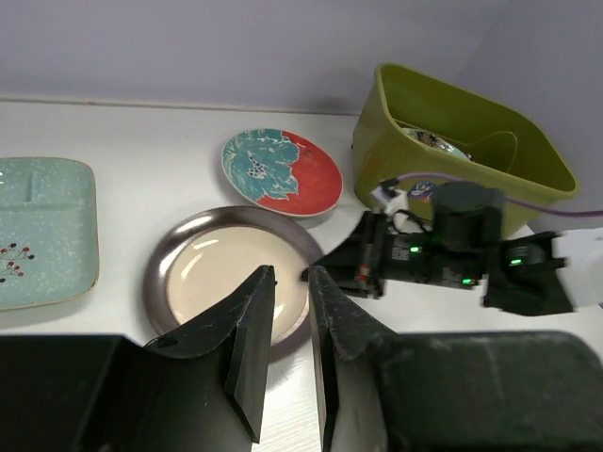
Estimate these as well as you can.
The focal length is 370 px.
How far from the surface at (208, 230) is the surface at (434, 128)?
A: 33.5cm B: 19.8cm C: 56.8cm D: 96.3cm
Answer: C
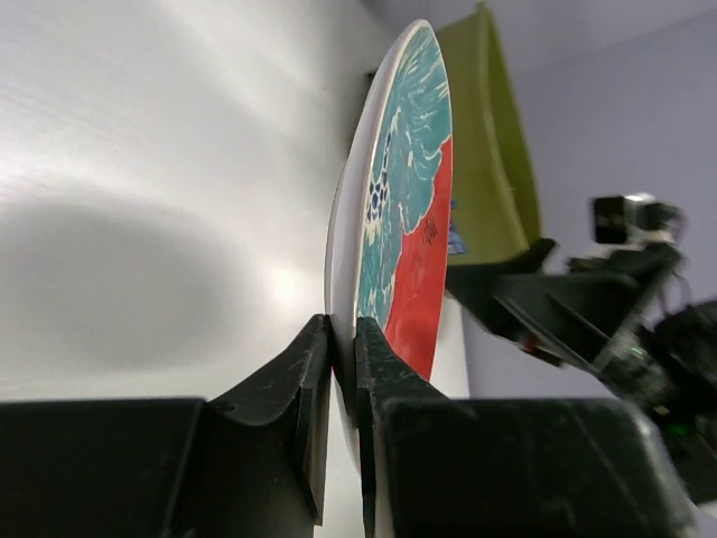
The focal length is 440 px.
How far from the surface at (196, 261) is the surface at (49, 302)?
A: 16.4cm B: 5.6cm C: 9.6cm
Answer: C
